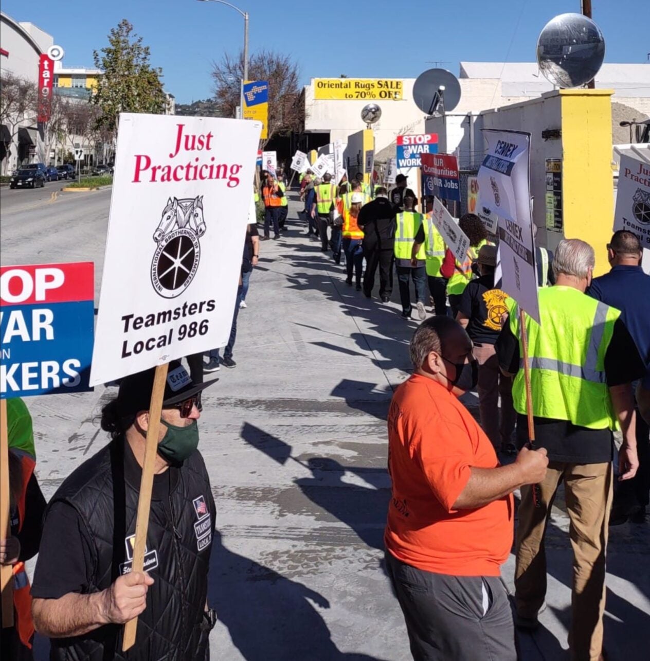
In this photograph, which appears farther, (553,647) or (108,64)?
(108,64)

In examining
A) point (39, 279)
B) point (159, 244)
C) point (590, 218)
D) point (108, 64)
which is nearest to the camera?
point (159, 244)

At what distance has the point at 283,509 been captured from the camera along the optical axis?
5.98 m

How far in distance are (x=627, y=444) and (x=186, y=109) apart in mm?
49144

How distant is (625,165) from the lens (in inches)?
278

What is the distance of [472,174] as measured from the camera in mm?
14602

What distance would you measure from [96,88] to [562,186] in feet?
147

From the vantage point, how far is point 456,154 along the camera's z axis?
16516mm

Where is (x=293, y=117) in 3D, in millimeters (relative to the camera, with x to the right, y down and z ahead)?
(-1918, -12942, 51156)

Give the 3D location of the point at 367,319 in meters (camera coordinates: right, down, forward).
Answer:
(0.65, -0.17, 12.89)

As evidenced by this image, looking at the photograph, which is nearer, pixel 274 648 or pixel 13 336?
pixel 13 336

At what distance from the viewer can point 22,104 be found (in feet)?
235

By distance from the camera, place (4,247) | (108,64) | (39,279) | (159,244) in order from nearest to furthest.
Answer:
(159,244) < (39,279) < (4,247) < (108,64)

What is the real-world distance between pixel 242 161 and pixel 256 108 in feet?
69.1

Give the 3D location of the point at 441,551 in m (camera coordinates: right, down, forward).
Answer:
(0.42, 0.80, 3.05)

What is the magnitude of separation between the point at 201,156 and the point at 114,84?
160 ft

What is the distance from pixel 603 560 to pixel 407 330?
321 inches

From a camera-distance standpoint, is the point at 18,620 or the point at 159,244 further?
the point at 18,620

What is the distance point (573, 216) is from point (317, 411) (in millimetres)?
3927

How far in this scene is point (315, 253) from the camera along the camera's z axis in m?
21.4

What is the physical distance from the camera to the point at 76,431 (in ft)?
25.4

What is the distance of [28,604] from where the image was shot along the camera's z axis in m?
3.09

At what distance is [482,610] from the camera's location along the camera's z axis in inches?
118
